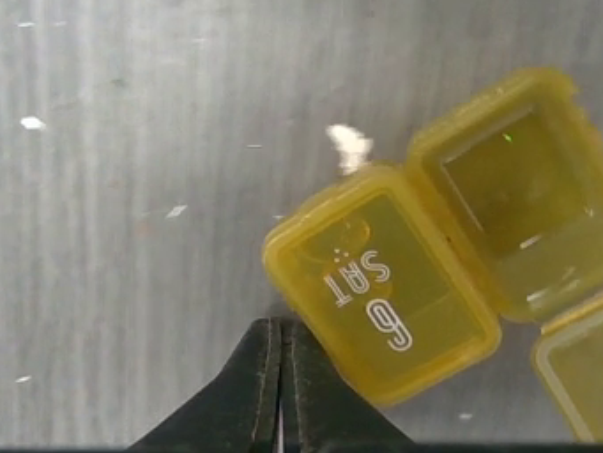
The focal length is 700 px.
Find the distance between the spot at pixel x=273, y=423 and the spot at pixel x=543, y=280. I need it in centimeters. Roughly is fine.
6
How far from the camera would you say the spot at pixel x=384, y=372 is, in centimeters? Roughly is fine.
13
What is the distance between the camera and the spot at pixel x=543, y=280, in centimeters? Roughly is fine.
13
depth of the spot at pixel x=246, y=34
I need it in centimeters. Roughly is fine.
13
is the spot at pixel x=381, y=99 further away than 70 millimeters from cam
yes
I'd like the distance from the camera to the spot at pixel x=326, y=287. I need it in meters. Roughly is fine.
0.12
